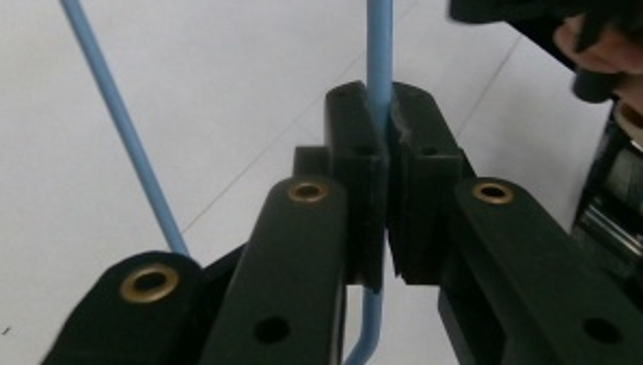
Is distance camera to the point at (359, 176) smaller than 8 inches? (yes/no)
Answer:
Yes
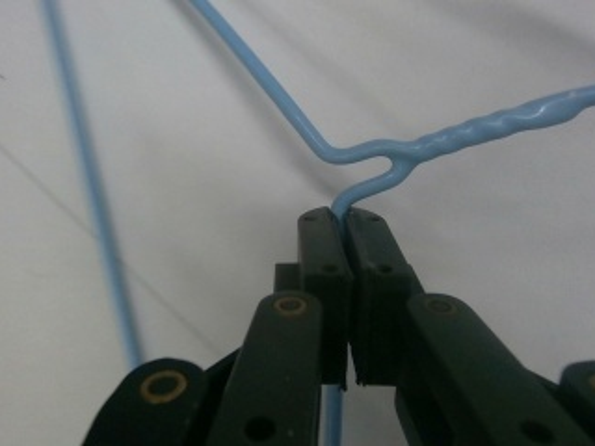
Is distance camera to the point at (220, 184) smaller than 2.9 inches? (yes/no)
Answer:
No
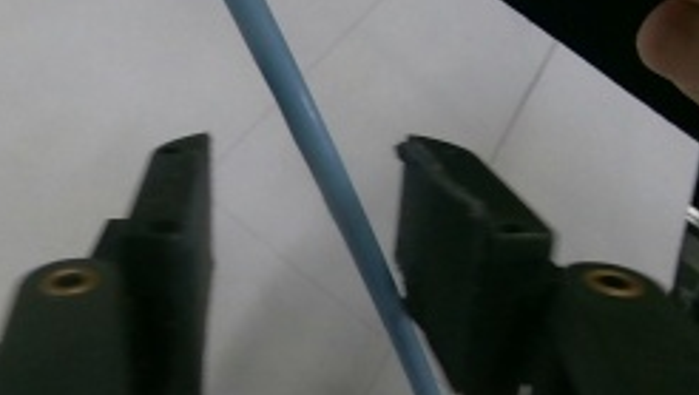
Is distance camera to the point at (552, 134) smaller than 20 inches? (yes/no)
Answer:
Yes
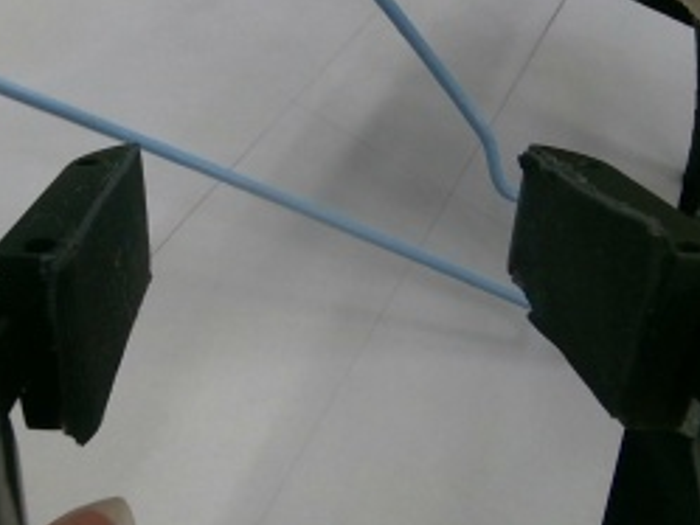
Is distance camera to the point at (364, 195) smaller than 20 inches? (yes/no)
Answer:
Yes
